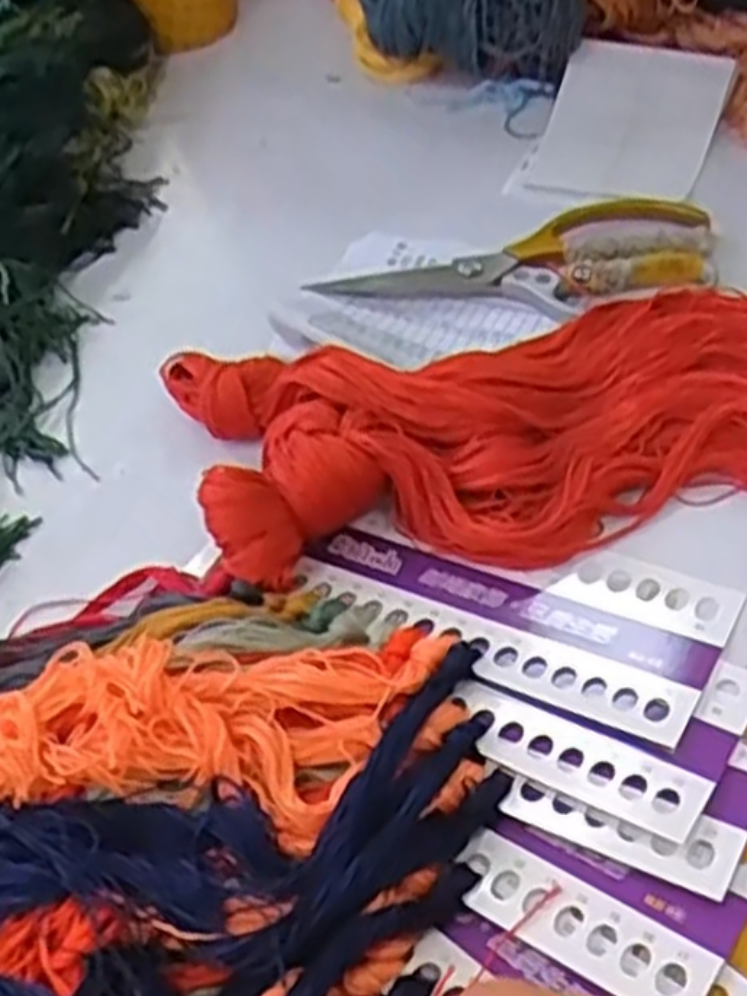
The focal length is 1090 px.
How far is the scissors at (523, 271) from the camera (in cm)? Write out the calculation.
Edge pixels: (322, 297), (693, 205)
Actual span across the line of sight ≈ 20.9 cm
Span in the image = √((693 - 322)² + (297 - 205)²) = 382 px
Distance = focal length · actual span / span in the image = 1090 · 20.9 / 382 = 59.6 cm
